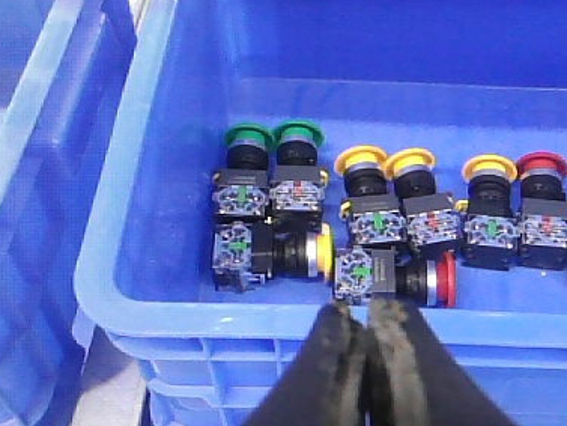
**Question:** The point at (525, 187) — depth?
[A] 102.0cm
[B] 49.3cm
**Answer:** B

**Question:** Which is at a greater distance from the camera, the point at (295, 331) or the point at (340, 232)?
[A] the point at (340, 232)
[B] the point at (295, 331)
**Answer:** A

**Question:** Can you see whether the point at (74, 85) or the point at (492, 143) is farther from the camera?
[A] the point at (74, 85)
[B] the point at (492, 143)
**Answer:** B

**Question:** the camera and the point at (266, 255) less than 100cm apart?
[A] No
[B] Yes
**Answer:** B

